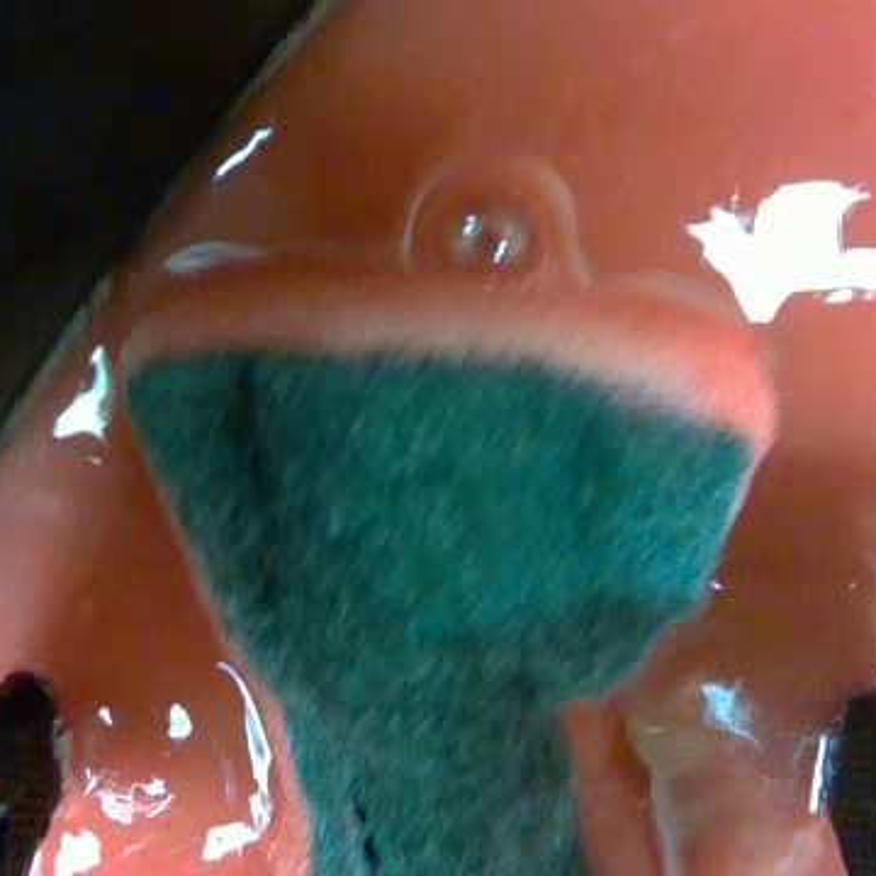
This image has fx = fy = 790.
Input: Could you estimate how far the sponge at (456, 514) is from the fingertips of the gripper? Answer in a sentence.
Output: The Euclidean distance from the gripper fingertips to the sponge at (456, 514) is 33 millimeters.
